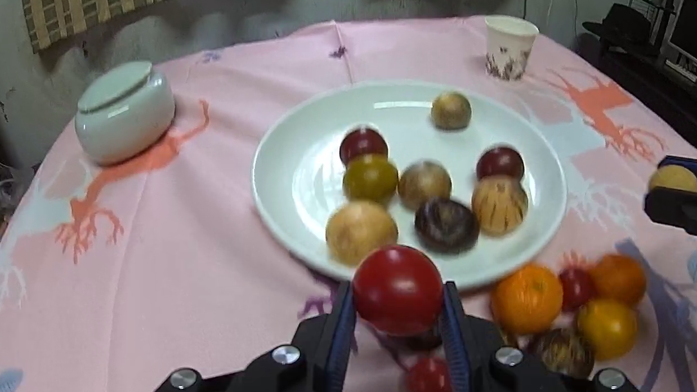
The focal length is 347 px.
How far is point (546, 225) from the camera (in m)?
0.226
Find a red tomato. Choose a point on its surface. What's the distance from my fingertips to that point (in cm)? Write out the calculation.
Where the fingertips would meet: pixel (395, 292), depth ≈ 13.1 cm
Red tomato: pixel (398, 298), depth ≈ 10.4 cm
Forward = object depth - fingertip depth = 10.4 - 13.1 = -2.7 cm
Right of the fingertips ≈ 0.1 cm
Down from the fingertips ≈ -0.5 cm
Distance = √(forward² + right² + down²) = √((-2.7)² + 0.1² + (-0.5)²) = 2.7 cm
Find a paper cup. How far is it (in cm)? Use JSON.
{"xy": [509, 47], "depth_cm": 39.4}
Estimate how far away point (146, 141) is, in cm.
31.6
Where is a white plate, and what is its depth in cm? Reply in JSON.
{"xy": [294, 183], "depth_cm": 27.8}
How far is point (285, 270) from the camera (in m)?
0.227
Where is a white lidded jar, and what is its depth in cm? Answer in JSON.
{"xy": [124, 114], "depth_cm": 28.1}
